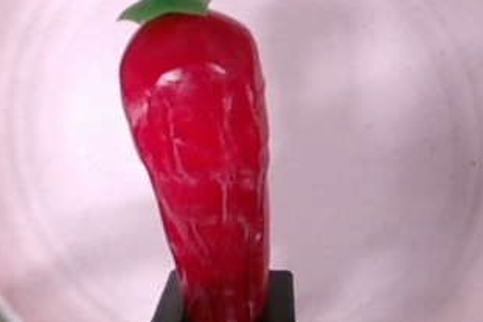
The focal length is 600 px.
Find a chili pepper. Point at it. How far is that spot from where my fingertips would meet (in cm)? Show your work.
Where the fingertips would meet: at (229, 306), depth ≈ 16.4 cm
Chili pepper: at (191, 78), depth ≈ 11.2 cm
Forward = object depth − fingertip depth = 11.2 − 16.4 = -5.2 cm
Right of the fingertips ≈ -0.4 cm
Down from the fingertips ≈ -6.2 cm
Distance = √(forward² + right² + down²) = √((-5.2)² + (-0.4)² + (-6.2)²) = 8.1 cm
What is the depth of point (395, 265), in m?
0.203
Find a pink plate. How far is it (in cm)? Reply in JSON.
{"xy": [415, 171], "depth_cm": 19.5}
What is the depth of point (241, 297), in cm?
13.0
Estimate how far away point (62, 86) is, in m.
0.203
